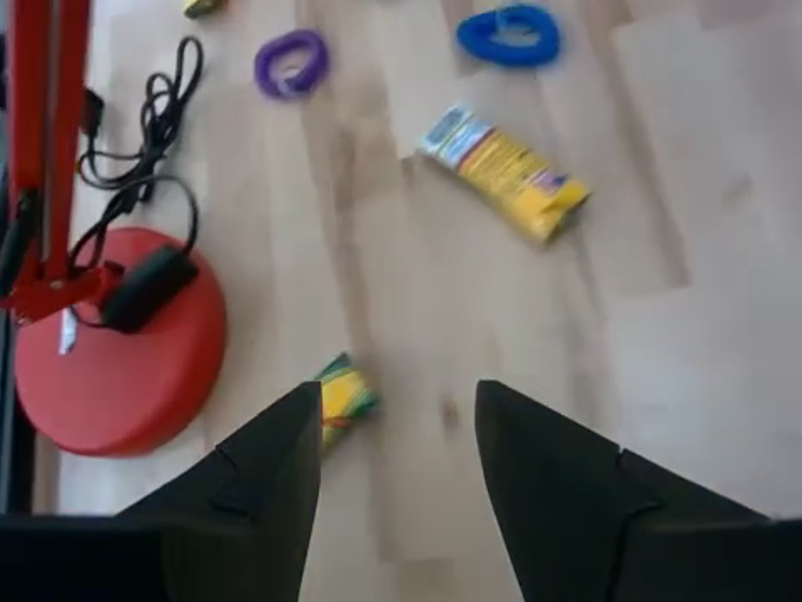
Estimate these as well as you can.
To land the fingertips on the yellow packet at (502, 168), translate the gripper seven centimetres right, three centimetres up and nineteen centimetres forward.
